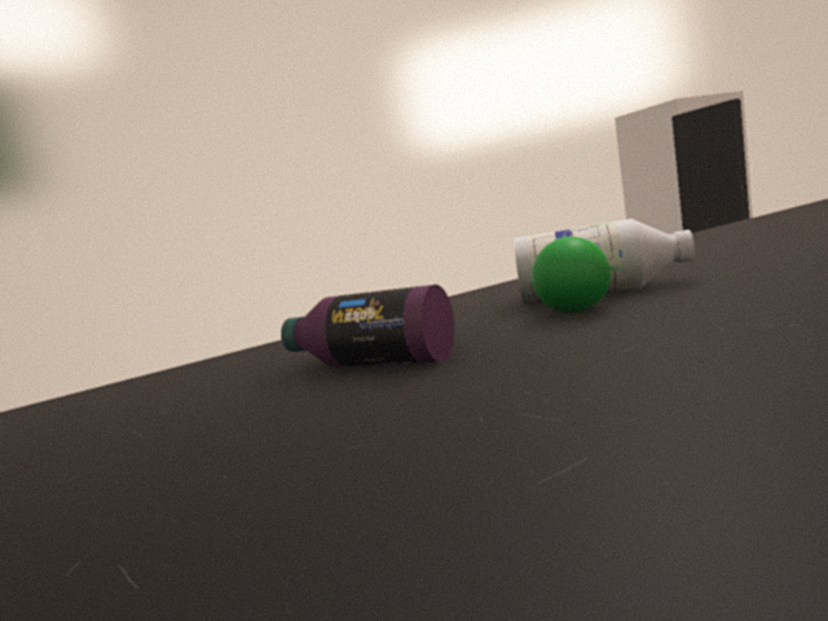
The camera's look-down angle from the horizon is 10°.
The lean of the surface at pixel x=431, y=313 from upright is 0°.
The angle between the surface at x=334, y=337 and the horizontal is 86°.
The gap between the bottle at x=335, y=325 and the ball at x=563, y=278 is 0.092 metres.
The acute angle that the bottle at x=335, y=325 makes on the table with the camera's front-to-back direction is 62°.
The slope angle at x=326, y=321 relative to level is 61°.
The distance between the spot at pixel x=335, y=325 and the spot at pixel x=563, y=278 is 0.194 metres.
